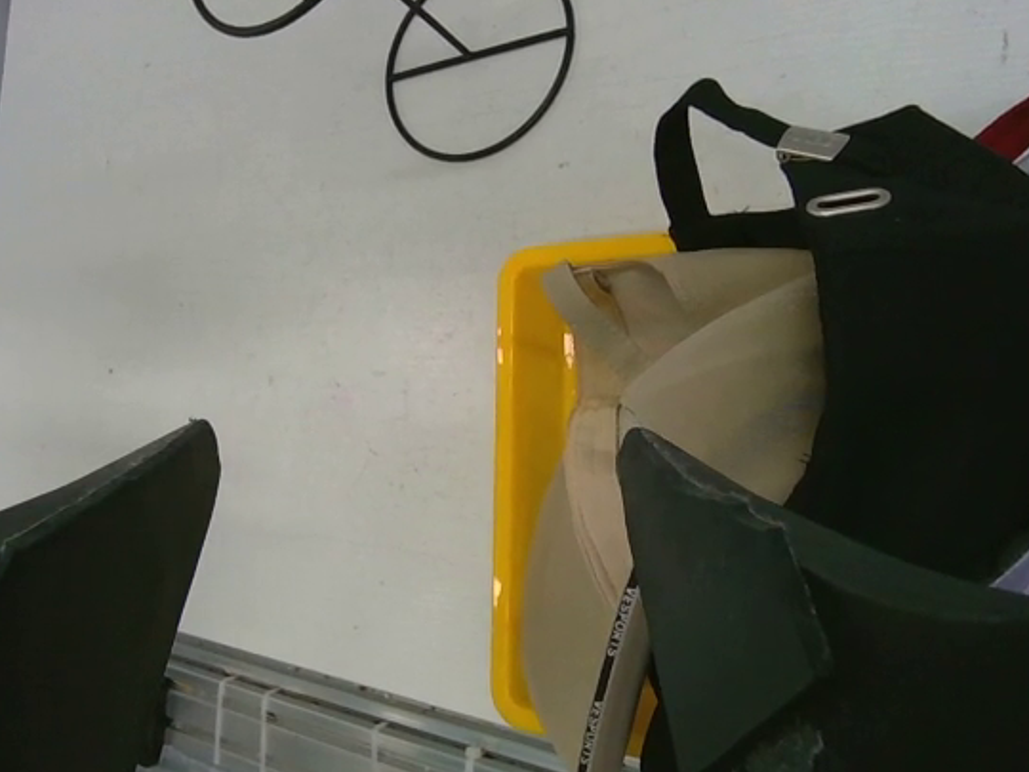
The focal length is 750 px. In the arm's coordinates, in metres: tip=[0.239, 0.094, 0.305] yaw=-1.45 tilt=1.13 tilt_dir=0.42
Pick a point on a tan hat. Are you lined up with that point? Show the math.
Tan hat: at (696, 344)
Spot straight below the gripper: (729, 469)
Offset right in the picture ≈ 0.018 m (as if seen from straight overhead; perspective puts the point's pixel left of the landing spot)
Offset up in the picture ≈ 0.044 m
Picture right, in the arm's axes = (cos(yaw), sin(yaw)) = (cos(-1.45), sin(-1.45)) = (0.121, -0.993)
Picture up, in the arm's axes = (-sin(yaw), cos(yaw)) = (0.993, 0.121)
Move = offset right × picture right + offset up × picture up = 0.018 × (0.121, -0.993) + 0.044 × (0.993, 0.121) = (0.046, -0.013) m
New position = tip + move = (0.239, 0.094) + (0.046, -0.013) = (0.285, 0.081) m
Length of the move = √(0.046² + (-0.013)²) = 0.048 m
Lined up (within 0.02 m)? 0.048 ≥ 0.02, so no
